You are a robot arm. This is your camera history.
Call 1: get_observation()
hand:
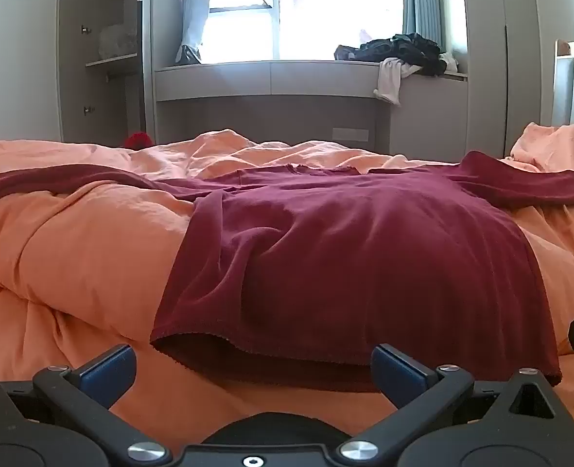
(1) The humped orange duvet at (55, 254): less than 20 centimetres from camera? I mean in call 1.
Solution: No.
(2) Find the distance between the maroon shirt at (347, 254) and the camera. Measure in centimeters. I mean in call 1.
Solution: 32.9 centimetres.
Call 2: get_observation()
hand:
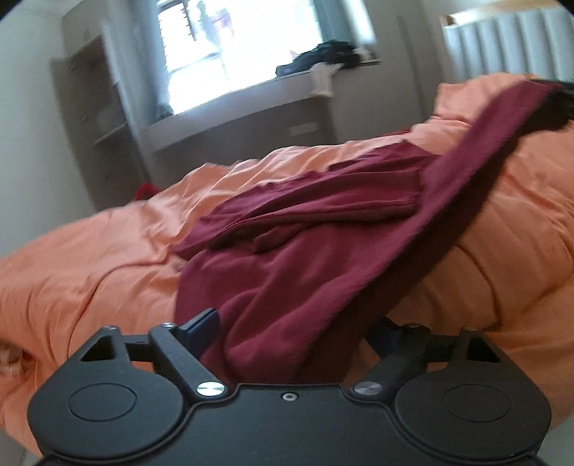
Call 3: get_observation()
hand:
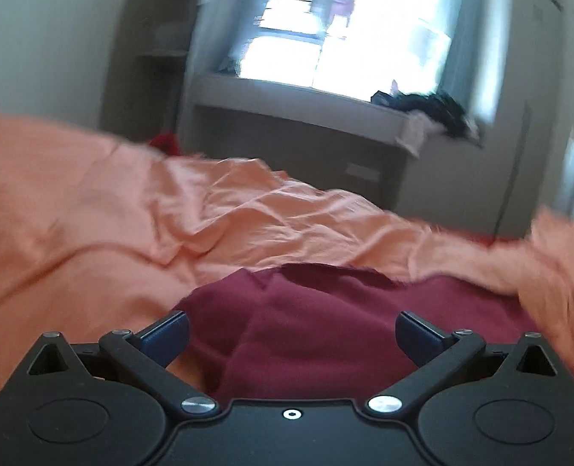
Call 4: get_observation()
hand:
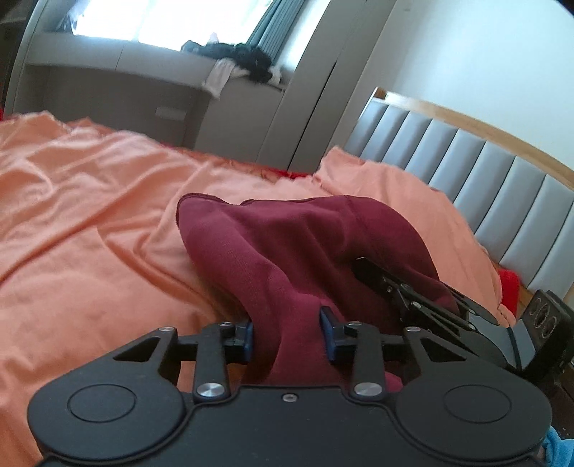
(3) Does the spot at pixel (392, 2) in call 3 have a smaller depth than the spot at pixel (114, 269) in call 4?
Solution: No.
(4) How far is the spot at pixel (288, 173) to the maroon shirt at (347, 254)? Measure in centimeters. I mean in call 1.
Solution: 40.3 centimetres.
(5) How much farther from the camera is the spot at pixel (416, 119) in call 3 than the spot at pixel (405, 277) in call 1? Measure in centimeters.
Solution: 133.8 centimetres.
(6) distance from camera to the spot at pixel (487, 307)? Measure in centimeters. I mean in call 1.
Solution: 31.1 centimetres.
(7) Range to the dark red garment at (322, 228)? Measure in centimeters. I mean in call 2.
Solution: 27.3 centimetres.
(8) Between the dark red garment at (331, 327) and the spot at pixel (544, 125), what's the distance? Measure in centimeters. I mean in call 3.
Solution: 229.1 centimetres.
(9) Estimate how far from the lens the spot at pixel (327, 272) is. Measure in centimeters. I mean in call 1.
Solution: 31.7 centimetres.
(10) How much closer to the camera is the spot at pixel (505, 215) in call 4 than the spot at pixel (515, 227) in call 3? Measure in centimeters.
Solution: 97.3 centimetres.
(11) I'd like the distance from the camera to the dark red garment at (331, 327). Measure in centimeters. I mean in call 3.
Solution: 23.6 centimetres.
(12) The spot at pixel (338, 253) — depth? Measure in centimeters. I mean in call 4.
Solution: 20.6 centimetres.
